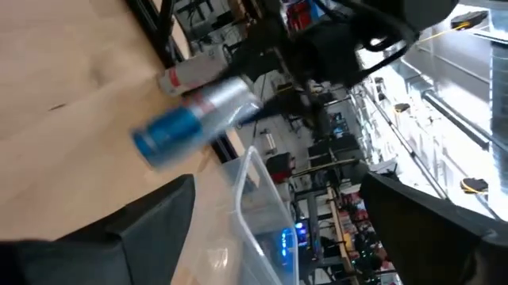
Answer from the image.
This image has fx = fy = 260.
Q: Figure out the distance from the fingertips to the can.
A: approximately 16.8 cm
